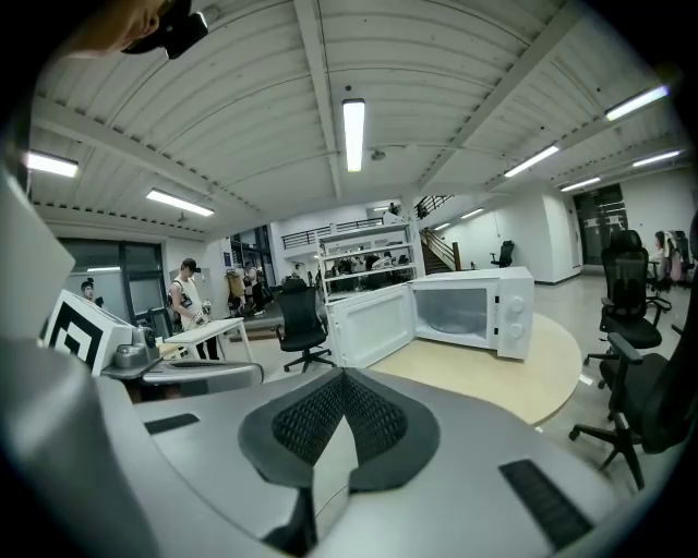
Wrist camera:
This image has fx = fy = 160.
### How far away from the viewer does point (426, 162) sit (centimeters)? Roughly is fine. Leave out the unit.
249

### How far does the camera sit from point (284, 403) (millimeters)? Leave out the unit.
59

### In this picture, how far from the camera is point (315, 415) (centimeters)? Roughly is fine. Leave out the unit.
7

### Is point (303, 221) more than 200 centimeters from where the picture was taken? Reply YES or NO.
YES

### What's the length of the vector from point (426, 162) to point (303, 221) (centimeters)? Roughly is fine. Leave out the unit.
374

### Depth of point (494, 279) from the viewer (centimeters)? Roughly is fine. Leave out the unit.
39

